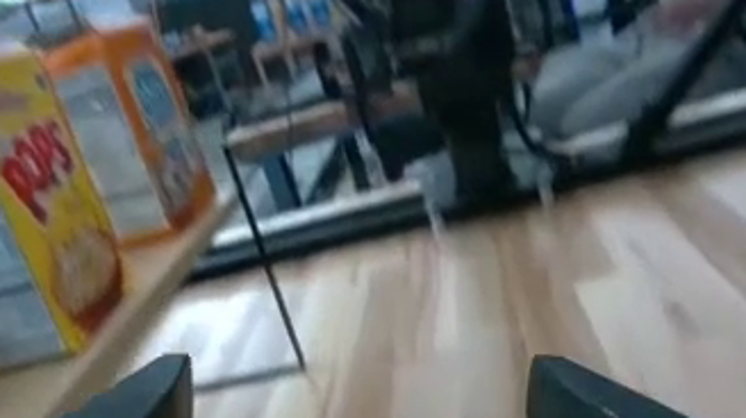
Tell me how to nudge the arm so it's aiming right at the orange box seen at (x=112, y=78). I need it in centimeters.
left 11.5 centimetres, up 1.3 centimetres

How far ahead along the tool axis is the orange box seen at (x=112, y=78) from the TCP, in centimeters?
31.5 centimetres

